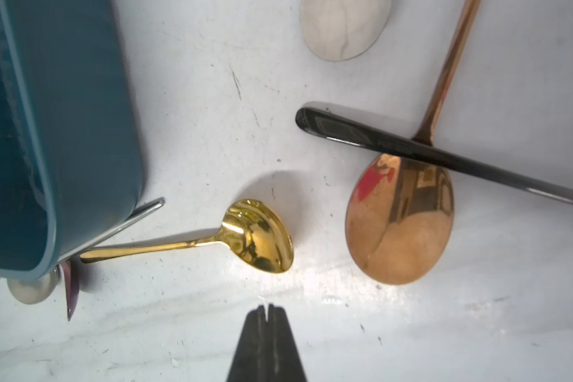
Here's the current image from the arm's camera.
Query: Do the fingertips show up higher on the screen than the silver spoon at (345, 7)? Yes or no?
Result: No
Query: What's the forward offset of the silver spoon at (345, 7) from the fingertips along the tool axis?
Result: 5.9cm
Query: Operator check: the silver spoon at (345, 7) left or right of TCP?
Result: Right
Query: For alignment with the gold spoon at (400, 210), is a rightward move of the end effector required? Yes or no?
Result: Yes
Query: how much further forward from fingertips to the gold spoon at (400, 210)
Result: 2.7cm
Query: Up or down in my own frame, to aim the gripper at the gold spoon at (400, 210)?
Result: Up
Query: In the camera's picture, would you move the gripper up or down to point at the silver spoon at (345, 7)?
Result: Up
